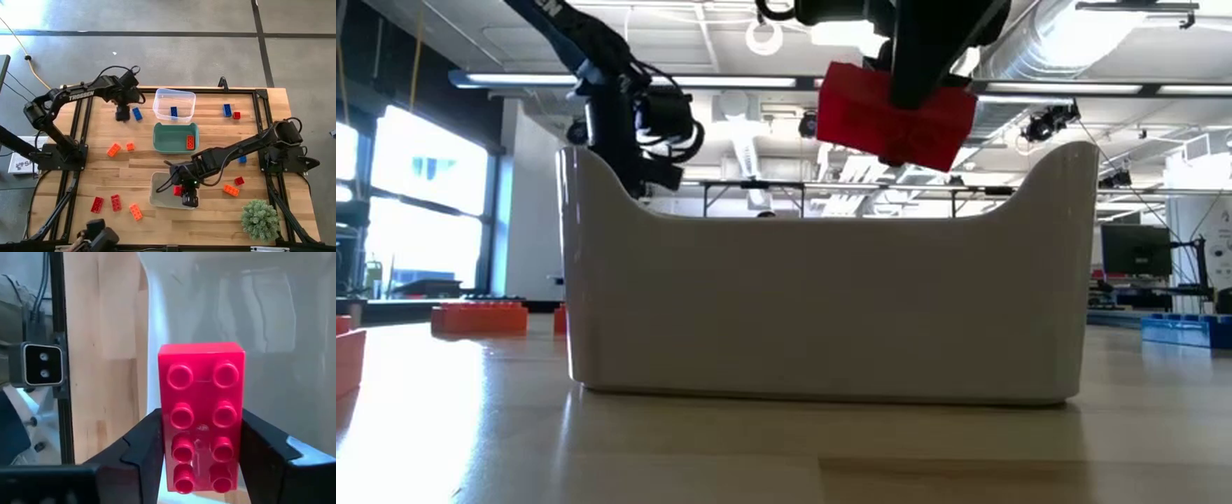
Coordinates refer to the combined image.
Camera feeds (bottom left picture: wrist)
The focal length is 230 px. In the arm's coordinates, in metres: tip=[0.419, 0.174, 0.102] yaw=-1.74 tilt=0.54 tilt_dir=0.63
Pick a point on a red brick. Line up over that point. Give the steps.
Red brick: pixel (202, 416)
Going straight down, the gripper lands at: (199, 417)
Offset right in the image ≈ 0.007 m
Offset up in the image ≈ 0.003 m
Image right, in the arm's axes = (cos(yaw), sin(yaw)) = (cos(-1.74), sin(-1.74)) = (-0.168, -0.986)
Image up, in the arm's axes = (-sin(yaw), cos(yaw)) = (0.986, -0.168)
Move = offset right × image right + offset up × image up = 0.007 × (-0.168, -0.986) + 0.003 × (0.986, -0.168) = (0.002, -0.007) m
Goal = tip + move = (0.419, 0.174) + (0.002, -0.007) = (0.421, 0.167) m
Length of the move = √(0.002² + (-0.007)²) = 0.007 m
Lined up already (within 0.02 m)? 0.007 < 0.02, so yes
